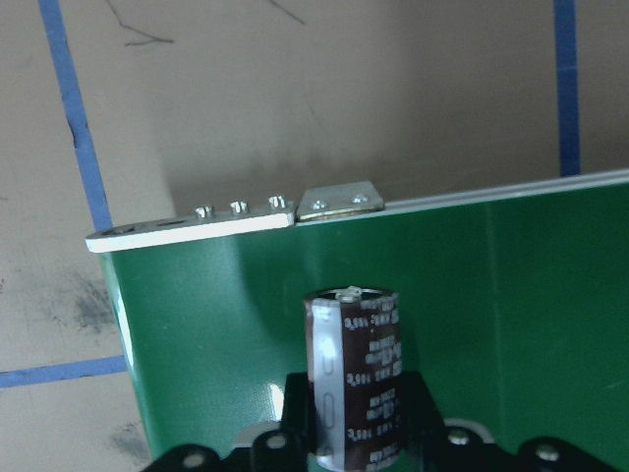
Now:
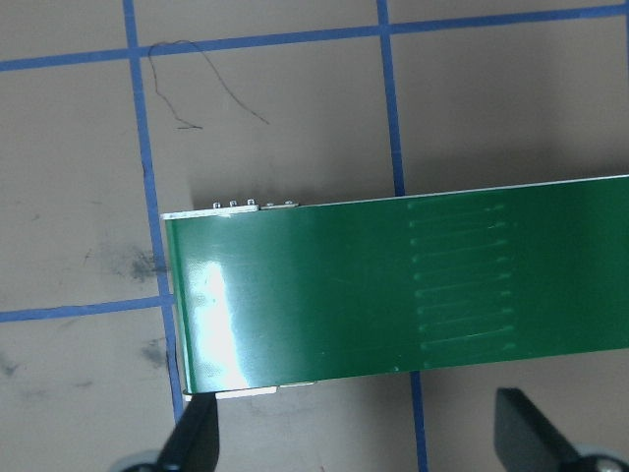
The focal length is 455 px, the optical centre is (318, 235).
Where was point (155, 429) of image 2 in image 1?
out of view
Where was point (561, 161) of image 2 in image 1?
out of view
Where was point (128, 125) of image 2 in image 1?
[32, 46]
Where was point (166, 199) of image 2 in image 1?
[121, 186]
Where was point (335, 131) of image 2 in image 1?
[441, 31]
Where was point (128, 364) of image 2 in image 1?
[93, 459]
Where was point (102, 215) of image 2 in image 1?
[12, 221]
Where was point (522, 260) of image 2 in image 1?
out of view
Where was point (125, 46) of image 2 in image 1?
out of view
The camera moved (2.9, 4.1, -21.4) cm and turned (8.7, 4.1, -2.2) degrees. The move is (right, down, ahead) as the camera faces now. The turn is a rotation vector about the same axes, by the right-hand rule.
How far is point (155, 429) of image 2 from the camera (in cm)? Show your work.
Same point in image 1: out of view, so can't triangulate
Estimated depth ≈ 46.1 cm
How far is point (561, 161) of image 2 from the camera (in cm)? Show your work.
Same point in image 1: out of view, so can't triangulate
Estimated depth ≈ 45.4 cm
